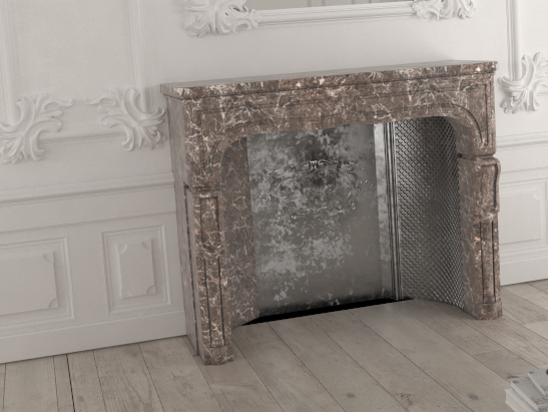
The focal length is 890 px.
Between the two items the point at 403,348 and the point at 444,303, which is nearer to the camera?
the point at 403,348

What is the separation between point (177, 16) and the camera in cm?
414

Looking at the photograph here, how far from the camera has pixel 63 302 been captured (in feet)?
13.9

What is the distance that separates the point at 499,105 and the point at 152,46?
6.10 feet

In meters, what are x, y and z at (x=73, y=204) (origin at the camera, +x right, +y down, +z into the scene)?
(-0.94, -0.01, 4.14)

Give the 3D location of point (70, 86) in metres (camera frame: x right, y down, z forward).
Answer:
(-0.94, -0.55, 4.07)

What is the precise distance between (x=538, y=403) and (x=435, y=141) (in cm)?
208

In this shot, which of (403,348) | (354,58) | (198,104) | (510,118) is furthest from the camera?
(510,118)

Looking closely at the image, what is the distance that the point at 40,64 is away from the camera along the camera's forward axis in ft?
13.2

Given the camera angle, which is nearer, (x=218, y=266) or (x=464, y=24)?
(x=218, y=266)

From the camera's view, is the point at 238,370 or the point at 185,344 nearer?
the point at 238,370

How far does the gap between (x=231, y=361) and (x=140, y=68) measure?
1.41 meters

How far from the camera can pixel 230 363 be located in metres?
4.01

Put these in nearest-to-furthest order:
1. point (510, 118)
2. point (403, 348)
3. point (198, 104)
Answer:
point (198, 104), point (403, 348), point (510, 118)

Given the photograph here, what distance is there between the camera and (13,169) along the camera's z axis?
160 inches

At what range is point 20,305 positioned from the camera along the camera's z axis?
4.16 m

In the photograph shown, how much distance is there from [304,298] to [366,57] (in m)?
1.29

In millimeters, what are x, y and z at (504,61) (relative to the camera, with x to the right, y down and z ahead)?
(1217, -762, 4642)

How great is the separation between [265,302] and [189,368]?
76 centimetres

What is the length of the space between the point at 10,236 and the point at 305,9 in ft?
5.80

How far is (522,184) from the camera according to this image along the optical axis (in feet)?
15.7

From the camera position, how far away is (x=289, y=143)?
14.8ft

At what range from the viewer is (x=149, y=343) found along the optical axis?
4335 mm
